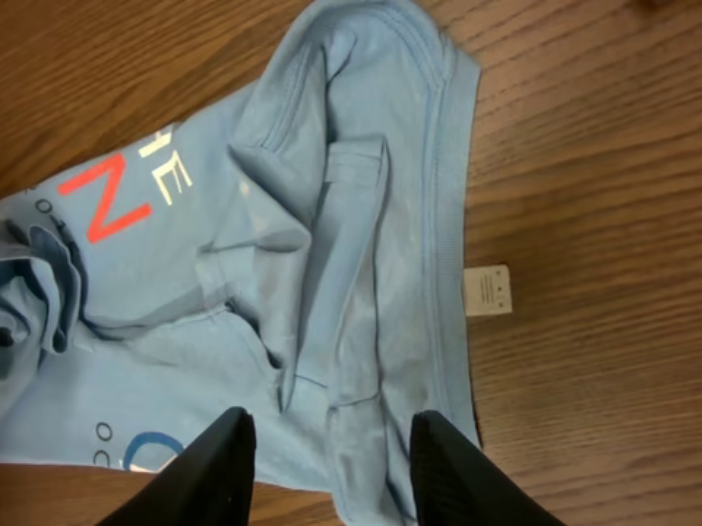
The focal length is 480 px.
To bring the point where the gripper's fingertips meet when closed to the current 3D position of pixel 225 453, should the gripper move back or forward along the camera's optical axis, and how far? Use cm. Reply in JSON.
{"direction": "back", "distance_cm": 2.3}

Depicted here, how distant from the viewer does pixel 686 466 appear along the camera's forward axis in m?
0.253

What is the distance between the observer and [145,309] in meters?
0.312

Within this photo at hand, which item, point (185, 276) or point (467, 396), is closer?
point (467, 396)

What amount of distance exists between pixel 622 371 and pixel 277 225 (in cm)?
19.4

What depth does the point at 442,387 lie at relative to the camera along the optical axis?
27.3cm

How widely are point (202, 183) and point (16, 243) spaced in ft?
0.483

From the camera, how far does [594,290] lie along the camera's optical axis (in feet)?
0.805

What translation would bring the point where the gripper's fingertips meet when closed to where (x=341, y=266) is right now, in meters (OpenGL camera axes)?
(-0.001, 0.032, -0.178)

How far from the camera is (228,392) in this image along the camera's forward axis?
0.287 m

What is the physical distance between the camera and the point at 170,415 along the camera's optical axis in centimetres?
32.3

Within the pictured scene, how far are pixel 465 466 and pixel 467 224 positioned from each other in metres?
0.197

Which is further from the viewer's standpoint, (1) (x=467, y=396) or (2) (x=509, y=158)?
(1) (x=467, y=396)

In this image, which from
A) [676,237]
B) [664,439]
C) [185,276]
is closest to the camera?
[676,237]

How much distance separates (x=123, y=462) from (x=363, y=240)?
0.247 metres

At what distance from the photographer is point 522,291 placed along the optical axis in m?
0.254

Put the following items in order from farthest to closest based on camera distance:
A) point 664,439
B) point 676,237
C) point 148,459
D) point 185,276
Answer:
point 148,459
point 185,276
point 664,439
point 676,237

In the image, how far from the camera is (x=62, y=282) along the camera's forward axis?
31.3cm

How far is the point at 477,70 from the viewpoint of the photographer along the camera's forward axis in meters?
0.236

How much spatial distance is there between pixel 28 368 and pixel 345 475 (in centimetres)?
23.8

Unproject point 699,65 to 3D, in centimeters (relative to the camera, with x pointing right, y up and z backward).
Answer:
(15.5, 8.8, -21.6)

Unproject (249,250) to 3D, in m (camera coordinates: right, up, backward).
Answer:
(-0.058, 0.007, -0.269)

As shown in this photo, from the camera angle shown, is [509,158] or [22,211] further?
[22,211]

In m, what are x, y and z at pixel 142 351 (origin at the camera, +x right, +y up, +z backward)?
(-0.133, -0.056, -0.296)

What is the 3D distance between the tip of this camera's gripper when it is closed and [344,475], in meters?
0.188

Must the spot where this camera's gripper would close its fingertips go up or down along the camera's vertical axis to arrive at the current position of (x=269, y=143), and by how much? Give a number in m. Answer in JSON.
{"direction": "up", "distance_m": 0.094}

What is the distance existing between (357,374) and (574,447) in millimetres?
126
